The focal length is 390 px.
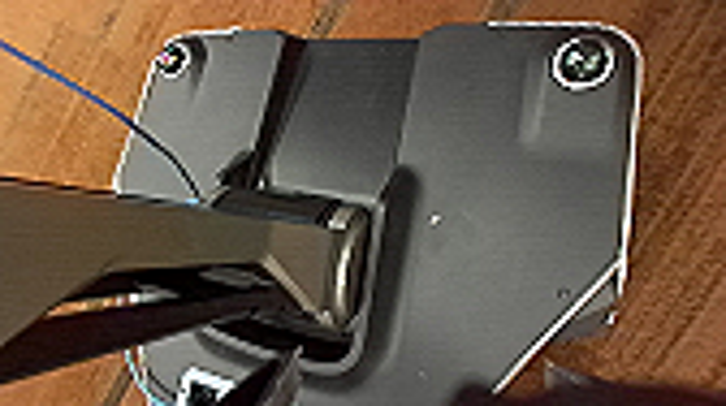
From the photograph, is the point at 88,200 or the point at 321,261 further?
the point at 321,261

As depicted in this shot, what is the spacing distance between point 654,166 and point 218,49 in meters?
0.676

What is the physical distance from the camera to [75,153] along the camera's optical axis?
101.0cm

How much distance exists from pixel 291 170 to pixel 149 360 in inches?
12.25

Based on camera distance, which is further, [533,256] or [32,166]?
[32,166]

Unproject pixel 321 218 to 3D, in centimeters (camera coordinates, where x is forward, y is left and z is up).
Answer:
(39.6, 4.1, -1.5)

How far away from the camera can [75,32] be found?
1.052 meters

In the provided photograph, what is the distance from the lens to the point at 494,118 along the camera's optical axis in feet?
1.370

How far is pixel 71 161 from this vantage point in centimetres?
101.2

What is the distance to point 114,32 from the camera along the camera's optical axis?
3.296 ft

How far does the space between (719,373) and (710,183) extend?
0.270m

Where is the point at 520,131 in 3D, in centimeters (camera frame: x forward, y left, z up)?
(40.8, -16.6, 7.5)

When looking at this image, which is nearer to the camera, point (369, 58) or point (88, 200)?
point (88, 200)

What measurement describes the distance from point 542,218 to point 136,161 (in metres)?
0.547

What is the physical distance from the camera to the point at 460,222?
40.3cm

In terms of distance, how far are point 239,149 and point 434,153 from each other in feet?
0.841

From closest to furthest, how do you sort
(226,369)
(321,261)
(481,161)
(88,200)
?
(88,200) < (321,261) < (481,161) < (226,369)

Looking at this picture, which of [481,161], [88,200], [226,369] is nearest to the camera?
[88,200]

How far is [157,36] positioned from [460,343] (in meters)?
0.993

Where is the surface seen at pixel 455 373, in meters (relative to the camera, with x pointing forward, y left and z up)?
(0.375, -0.090, -0.165)

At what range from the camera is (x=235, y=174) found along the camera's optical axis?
0.502 m

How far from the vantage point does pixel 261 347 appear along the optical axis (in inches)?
16.72

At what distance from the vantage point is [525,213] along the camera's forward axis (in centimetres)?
39.2
